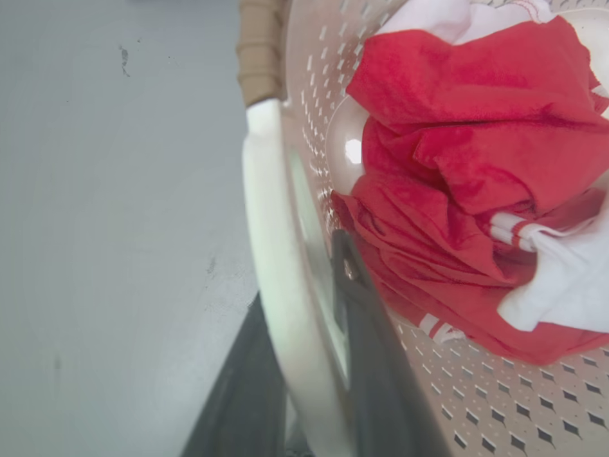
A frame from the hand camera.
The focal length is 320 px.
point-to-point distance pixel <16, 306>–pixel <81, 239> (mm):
113
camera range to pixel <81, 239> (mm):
428
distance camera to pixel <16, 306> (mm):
411
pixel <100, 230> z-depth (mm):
425
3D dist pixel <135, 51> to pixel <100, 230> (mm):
243
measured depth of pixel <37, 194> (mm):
441
